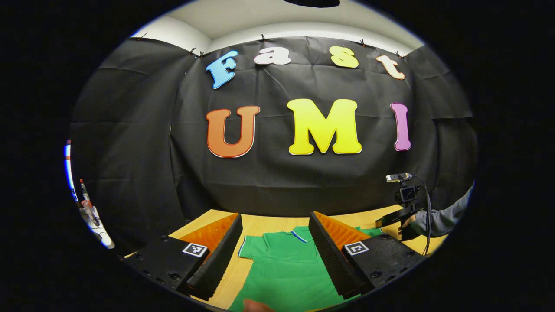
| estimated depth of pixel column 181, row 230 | 0.382m. |
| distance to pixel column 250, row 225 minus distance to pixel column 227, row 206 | -0.150m. |
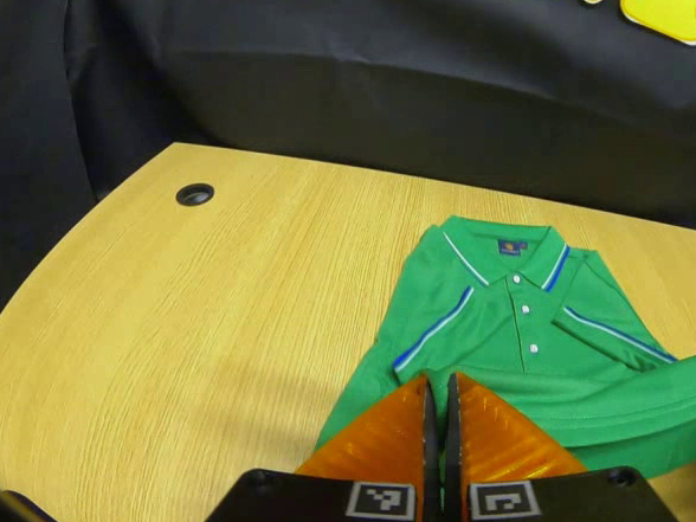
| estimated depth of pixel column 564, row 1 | 0.306m. |
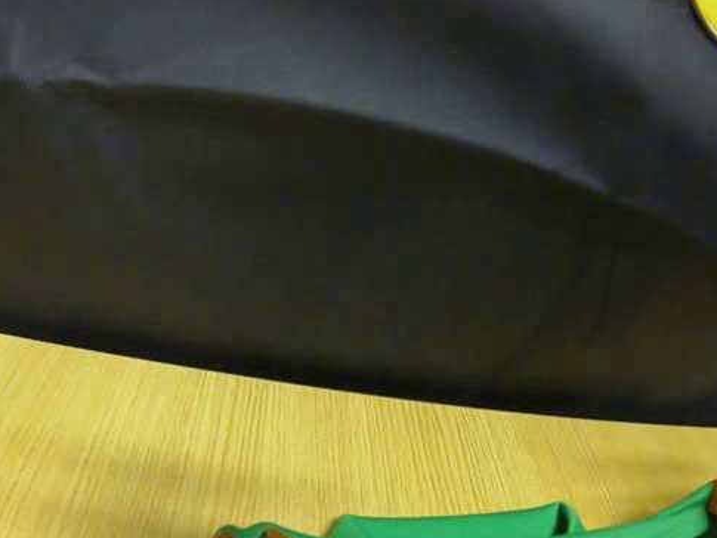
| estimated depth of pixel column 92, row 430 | 0.195m. |
